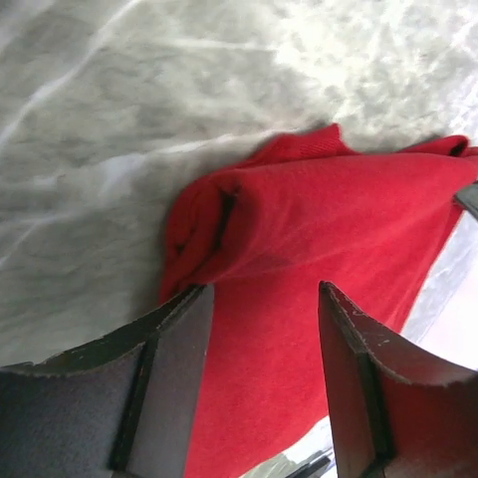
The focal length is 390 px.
How far is the red cloth located at (x=311, y=211) in front of your fingers, counting only the direction they point? Answer in a sentence.
For the fingertips to be even with the red cloth located at (x=311, y=211), the arm must advance 1.9 cm.
State the lateral offset of the red cloth located at (x=311, y=211) with respect to the gripper tips. Answer in a sentence.
Compared with the fingertips, the red cloth located at (x=311, y=211) sits off to the side by 1.7 cm to the right.
